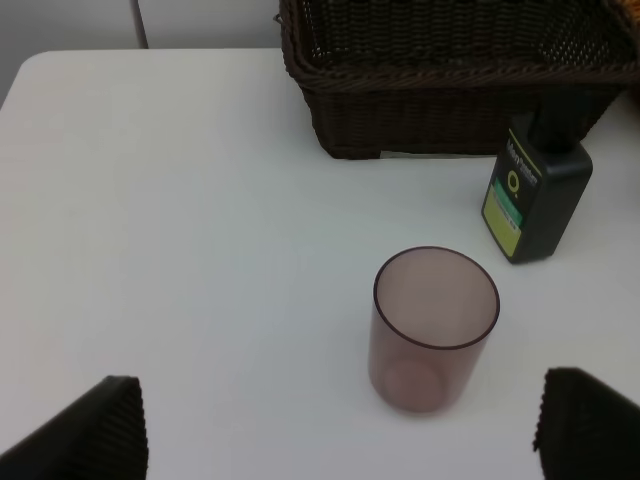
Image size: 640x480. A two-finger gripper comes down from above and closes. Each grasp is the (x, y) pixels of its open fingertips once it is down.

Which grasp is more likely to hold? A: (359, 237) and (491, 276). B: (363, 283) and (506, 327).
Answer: B

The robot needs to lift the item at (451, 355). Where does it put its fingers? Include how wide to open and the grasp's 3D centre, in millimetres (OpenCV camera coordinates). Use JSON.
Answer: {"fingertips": [[354, 299], [507, 345]], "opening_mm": 90, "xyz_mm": [59, 45, 350]}

